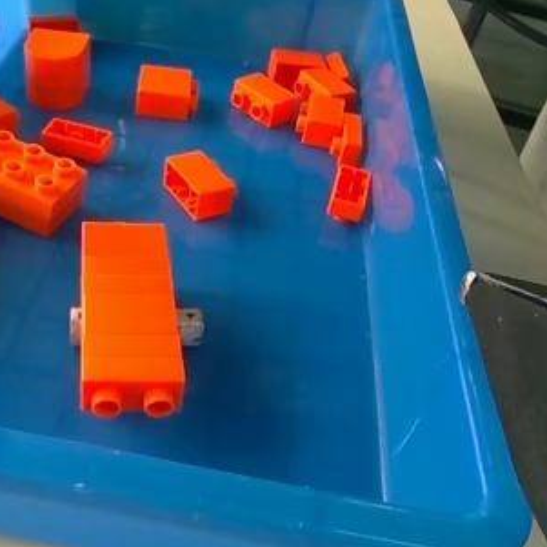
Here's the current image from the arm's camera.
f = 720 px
The flat brick at <129, 318> — how wide is it in reality? Measure in centimetres. Reply in plain English.
=> The real width of the flat brick at <129, 318> is roughly 3.2 cm.
Estimate how far from the lens the flat brick at <129, 318> is. Measure in centimetres. Reply in plain English.
=> Looking through the camera, the flat brick at <129, 318> is about 22.1 cm away.
